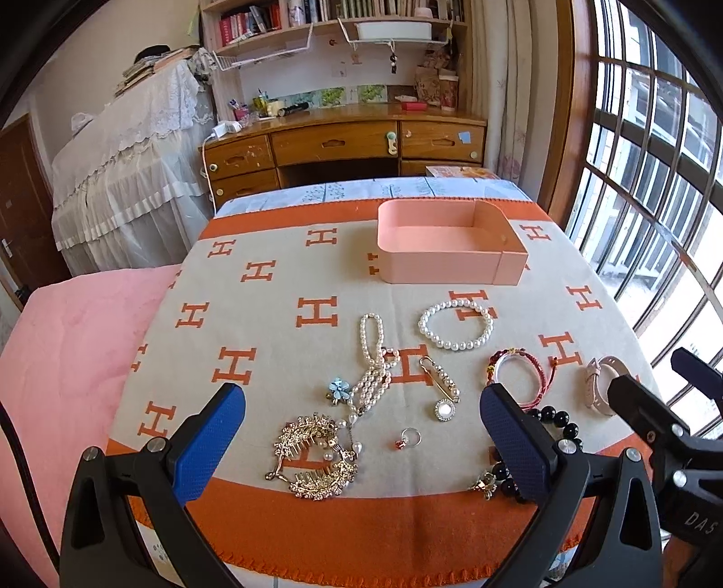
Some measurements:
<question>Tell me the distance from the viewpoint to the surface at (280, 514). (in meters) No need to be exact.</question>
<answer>Roughly 0.16 m.</answer>
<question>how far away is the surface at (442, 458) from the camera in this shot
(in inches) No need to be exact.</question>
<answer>Roughly 7 in from the viewpoint.</answer>
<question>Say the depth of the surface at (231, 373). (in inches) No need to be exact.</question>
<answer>Maybe 10 in.</answer>
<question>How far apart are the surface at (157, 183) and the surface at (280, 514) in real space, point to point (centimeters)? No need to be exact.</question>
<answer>Roughly 132 cm in a straight line.</answer>
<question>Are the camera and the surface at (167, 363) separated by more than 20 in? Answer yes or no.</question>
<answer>No</answer>
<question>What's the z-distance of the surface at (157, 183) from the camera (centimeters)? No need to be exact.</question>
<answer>90 cm, roughly.</answer>
